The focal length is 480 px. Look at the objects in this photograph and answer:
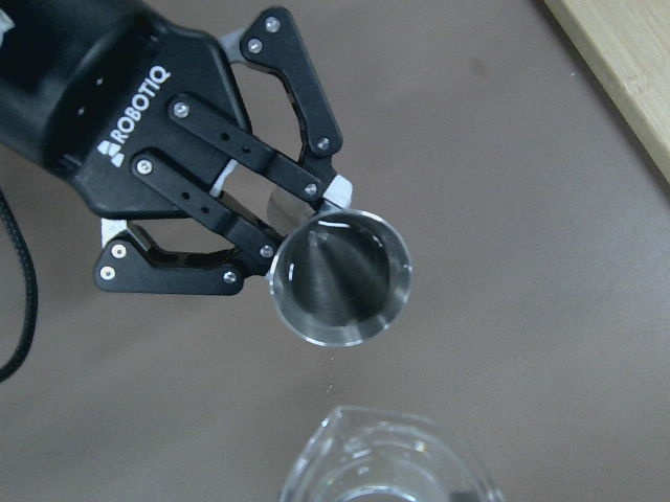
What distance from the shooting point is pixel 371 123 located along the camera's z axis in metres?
0.352

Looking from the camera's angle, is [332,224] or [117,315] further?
[117,315]

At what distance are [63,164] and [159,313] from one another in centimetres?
19.0

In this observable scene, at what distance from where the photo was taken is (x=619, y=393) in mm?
329

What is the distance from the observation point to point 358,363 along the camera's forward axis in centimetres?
33.8

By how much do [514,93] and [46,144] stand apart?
30.4 centimetres

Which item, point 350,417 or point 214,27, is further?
point 214,27

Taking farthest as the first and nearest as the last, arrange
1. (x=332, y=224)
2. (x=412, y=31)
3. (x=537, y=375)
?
(x=412, y=31) → (x=537, y=375) → (x=332, y=224)

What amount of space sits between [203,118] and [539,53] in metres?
0.279

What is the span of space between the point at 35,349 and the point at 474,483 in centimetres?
32.2

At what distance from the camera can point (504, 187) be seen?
0.344 m

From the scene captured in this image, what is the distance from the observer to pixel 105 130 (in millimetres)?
176

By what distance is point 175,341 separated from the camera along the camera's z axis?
0.344 meters

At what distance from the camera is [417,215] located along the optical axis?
1.132ft

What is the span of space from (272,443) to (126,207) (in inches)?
8.55

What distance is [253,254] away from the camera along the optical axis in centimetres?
19.1

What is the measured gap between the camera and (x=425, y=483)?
1.074 feet

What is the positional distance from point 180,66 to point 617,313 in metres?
0.316

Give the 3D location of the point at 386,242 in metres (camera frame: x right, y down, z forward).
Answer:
(0.018, -0.003, 0.172)

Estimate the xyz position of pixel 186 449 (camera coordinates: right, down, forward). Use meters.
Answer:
(-0.104, 0.139, 0.337)

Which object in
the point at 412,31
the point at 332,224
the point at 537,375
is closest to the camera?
the point at 332,224

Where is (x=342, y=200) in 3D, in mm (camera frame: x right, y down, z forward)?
(3, -20, 200)
